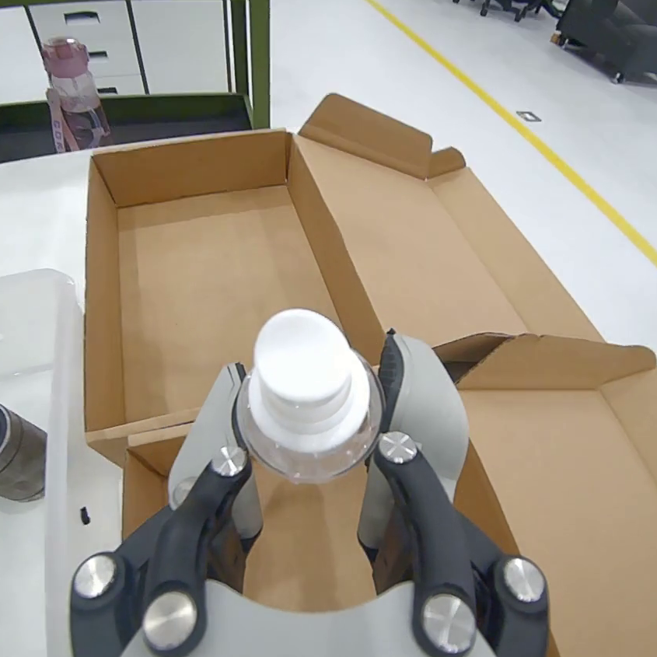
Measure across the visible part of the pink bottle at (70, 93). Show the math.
Physical size ≈ 9.2 cm
Edges: (48, 97), (96, 89)
Size in pixels = √((96 − 48)² + (97 − 89)²) = 49 px
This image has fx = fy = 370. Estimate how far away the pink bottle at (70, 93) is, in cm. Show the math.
Distance from the camera = focal length × physical size / size in pixels = 370 × 9.2 / 49 = 69.5 cm
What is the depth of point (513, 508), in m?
0.220
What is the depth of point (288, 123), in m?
1.691
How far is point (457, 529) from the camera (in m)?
0.073
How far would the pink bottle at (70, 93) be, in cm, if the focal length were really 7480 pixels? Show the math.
Distance from the camera = focal length × physical size / size in pixels = 7480 × 9.2 / 49 = 1404.4 cm
